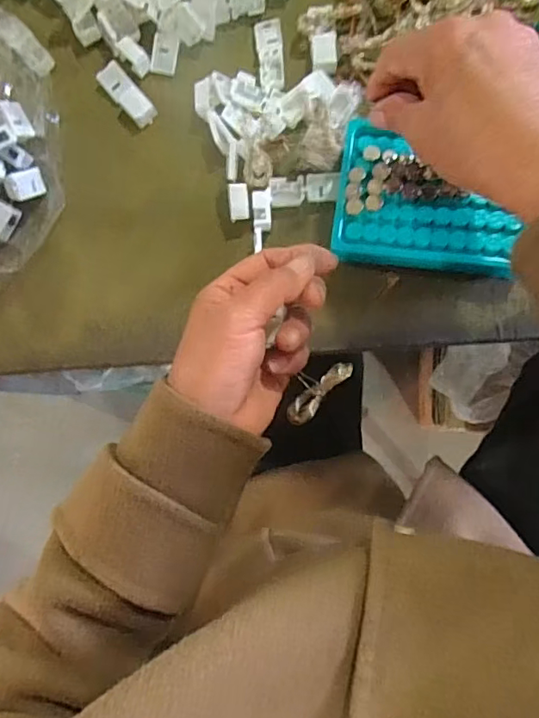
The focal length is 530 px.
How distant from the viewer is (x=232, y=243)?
1.283ft

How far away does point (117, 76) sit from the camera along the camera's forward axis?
15.94 inches

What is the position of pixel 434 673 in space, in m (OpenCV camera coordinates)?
(0.067, 0.128, 0.216)

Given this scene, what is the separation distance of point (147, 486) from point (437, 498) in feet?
0.781

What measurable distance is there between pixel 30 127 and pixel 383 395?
0.796m

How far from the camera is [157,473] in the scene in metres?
0.272

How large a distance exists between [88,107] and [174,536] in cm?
33.6

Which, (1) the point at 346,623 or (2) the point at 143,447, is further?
(2) the point at 143,447

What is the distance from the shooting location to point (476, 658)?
21.5cm

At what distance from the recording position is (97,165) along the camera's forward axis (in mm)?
414

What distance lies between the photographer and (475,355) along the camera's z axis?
0.769 metres

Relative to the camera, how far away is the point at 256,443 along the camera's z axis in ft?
0.953

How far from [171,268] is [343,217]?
13.1 cm

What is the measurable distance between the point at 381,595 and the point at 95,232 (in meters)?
0.324

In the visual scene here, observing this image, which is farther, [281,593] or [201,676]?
[281,593]

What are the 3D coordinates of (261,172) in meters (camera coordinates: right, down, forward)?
(-0.006, -0.133, 0.377)

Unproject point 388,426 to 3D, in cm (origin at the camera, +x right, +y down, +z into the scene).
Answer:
(23.2, 13.1, 102.9)

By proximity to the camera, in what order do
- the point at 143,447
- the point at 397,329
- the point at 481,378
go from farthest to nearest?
the point at 481,378 > the point at 397,329 > the point at 143,447

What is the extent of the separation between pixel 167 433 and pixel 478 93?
0.729 feet

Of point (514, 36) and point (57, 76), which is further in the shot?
point (57, 76)

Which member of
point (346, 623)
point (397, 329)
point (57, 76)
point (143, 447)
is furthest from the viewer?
point (57, 76)

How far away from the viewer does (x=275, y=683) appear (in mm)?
206

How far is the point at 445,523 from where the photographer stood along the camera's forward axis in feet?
1.257
